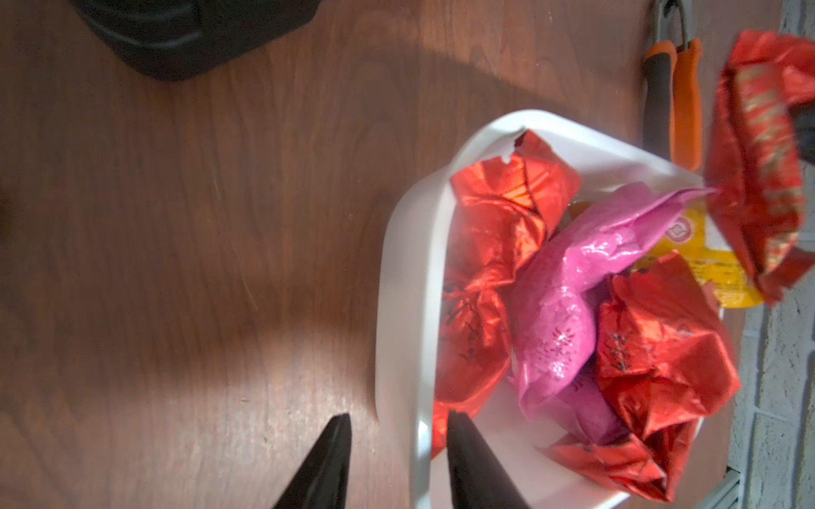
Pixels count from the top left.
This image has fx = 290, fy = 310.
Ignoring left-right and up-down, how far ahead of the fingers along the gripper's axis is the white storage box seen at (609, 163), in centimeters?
6.5 centimeters
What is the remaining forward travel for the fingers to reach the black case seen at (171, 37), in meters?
0.034 meters
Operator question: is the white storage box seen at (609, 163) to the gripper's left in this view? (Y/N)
N
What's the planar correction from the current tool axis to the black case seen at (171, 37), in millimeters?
left by 64 millimeters; up by 104 millimeters
